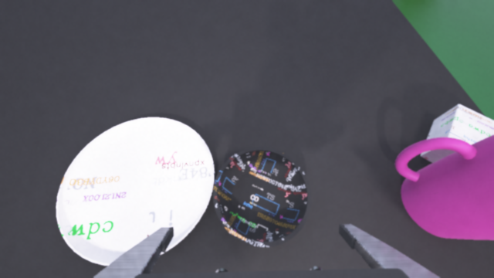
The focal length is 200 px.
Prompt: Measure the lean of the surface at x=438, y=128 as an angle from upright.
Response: roughly 0 degrees

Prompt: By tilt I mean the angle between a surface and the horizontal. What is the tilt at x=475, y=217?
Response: roughly 89 degrees

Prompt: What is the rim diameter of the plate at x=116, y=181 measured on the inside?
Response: roughly 15.1 cm

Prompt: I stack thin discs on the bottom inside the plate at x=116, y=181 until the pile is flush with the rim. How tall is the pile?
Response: roughly 0.9 cm

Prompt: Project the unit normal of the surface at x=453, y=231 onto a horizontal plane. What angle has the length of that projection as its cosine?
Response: roughly 4 degrees

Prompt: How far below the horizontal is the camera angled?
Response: roughly 61 degrees

